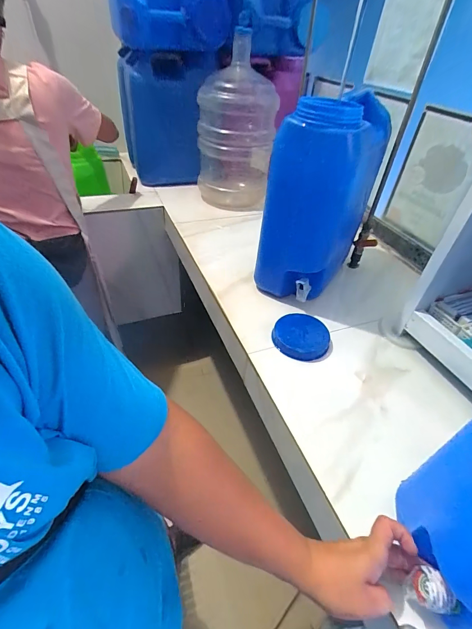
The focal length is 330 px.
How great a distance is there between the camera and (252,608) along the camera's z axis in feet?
4.171

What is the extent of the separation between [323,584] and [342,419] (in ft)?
0.880

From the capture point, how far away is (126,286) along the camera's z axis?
4.257 ft

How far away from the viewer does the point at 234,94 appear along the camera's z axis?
3.186ft

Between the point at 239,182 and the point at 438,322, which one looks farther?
the point at 239,182

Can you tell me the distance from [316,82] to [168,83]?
0.553 m

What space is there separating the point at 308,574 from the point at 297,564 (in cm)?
1.4

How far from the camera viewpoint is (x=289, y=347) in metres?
0.665

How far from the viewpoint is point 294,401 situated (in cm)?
59.5

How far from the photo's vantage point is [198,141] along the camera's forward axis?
43.09 inches

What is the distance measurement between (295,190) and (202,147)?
1.905ft

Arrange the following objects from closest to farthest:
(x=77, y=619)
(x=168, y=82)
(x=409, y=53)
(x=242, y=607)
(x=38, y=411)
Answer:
(x=38, y=411) < (x=77, y=619) < (x=409, y=53) < (x=168, y=82) < (x=242, y=607)

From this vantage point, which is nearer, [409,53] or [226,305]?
[226,305]

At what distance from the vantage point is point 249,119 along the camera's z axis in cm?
101.6

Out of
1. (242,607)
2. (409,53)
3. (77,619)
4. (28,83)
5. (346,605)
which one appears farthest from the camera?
(242,607)

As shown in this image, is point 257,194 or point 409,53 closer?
point 409,53

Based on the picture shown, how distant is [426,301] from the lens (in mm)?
679

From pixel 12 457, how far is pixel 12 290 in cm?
9.4

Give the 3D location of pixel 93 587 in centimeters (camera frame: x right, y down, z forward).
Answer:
(-11.8, 22.7, 27.1)

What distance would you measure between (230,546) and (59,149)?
993mm

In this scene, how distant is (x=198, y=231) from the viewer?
1.053 m

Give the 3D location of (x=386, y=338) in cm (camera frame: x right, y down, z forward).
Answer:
(33.8, 5.4, 73.1)

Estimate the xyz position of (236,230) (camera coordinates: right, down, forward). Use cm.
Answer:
(0.3, -28.9, 112.0)
